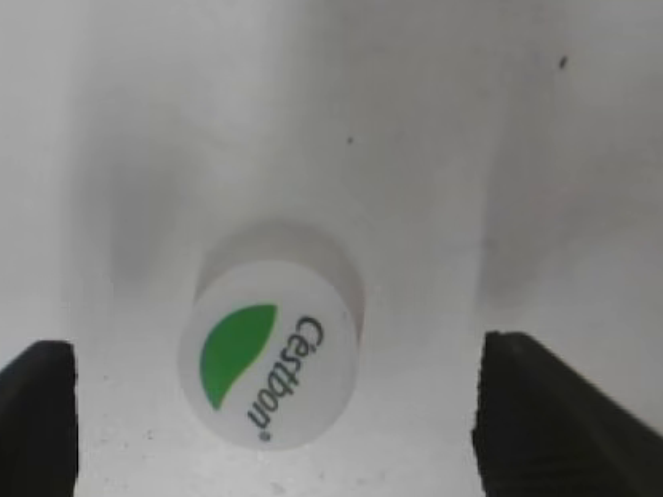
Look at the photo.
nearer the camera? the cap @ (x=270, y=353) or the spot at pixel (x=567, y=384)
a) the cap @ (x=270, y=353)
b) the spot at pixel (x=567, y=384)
b
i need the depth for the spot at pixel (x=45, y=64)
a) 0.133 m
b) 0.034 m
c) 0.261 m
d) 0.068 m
a
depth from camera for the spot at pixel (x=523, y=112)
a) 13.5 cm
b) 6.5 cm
a
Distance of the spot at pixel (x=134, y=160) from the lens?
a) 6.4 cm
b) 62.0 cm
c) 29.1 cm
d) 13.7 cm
d
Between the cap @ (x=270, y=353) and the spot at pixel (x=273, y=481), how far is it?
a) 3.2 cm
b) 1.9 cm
a
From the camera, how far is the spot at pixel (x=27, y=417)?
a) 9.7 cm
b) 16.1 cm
a
